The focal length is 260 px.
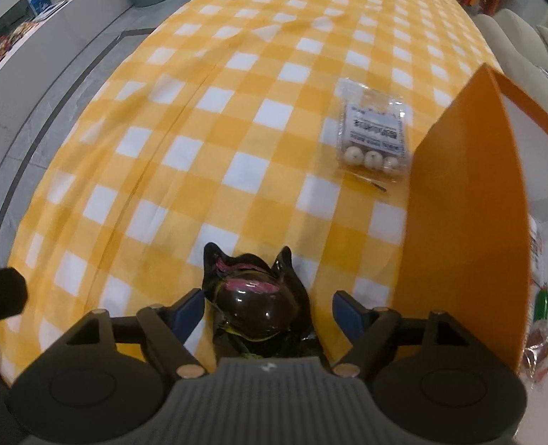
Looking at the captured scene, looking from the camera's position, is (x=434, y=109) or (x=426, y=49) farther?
(x=426, y=49)

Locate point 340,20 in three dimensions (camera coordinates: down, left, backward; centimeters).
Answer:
(-28.2, -9.3, -28.3)

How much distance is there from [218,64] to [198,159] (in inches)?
4.80

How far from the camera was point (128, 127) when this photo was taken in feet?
0.682

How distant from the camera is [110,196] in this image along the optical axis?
185 mm

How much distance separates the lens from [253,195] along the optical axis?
190 mm

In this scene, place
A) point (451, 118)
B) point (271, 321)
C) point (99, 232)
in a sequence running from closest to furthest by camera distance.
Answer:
1. point (271, 321)
2. point (451, 118)
3. point (99, 232)

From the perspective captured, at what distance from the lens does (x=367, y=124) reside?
19.6 centimetres

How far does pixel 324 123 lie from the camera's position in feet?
0.705

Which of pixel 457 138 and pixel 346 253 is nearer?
pixel 457 138

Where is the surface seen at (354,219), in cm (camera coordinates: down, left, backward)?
(-0.3, -5.9, -18.8)

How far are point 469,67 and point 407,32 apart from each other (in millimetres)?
117

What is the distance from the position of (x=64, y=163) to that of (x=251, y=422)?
0.266 meters

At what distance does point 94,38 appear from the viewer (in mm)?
905

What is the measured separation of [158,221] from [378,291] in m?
0.165

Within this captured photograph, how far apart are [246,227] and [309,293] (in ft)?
0.202

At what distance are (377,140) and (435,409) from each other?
193 mm

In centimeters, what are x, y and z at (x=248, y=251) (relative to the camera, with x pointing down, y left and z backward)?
(1.9, 1.7, -17.7)

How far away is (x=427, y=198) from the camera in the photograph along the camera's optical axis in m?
0.164

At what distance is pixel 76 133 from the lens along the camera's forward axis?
0.674 ft

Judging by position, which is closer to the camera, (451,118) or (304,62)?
(451,118)

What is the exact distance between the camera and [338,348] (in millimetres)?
158

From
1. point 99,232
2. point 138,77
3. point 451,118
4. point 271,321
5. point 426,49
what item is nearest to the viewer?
point 271,321
